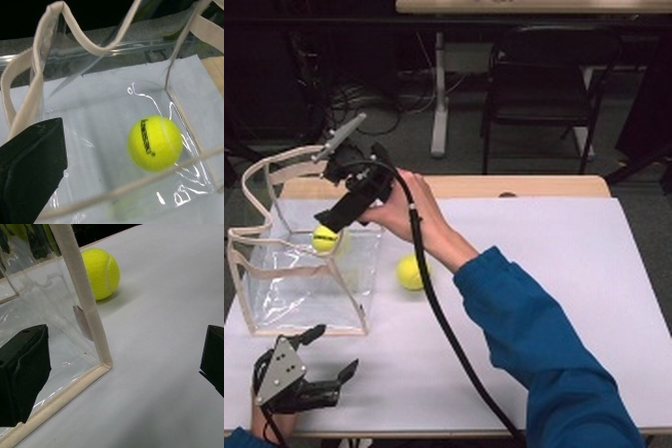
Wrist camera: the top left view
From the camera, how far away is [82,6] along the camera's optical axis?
1192 mm

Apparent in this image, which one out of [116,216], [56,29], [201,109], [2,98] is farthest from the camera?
[201,109]

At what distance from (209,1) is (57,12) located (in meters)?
0.161

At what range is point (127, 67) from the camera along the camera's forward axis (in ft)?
1.436

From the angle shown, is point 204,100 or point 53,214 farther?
point 204,100

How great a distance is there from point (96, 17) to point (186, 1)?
1.093 meters

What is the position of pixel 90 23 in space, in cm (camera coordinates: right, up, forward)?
(-11.2, 49.6, 128.3)

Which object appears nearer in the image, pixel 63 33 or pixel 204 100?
pixel 63 33

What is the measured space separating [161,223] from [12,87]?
31.9 centimetres

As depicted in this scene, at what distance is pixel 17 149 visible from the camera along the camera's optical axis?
69 millimetres

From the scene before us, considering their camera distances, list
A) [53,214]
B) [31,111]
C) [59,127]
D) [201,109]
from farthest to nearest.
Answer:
[201,109], [31,111], [53,214], [59,127]

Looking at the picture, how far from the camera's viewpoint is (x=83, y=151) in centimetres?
35.3

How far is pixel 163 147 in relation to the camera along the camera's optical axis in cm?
29.1

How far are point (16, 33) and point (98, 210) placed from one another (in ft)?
3.908

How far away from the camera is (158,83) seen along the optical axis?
41.9cm

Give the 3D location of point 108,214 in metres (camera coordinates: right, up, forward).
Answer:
(-0.004, -0.139, 0.307)

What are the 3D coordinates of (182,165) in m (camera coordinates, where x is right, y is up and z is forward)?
(0.042, -0.033, 0.130)

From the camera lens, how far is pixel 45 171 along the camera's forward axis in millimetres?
77

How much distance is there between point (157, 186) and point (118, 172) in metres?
0.062

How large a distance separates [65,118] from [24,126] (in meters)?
0.239

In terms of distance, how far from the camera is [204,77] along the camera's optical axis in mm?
430

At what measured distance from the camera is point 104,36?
130.0 centimetres

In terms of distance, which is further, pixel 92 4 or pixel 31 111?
pixel 92 4
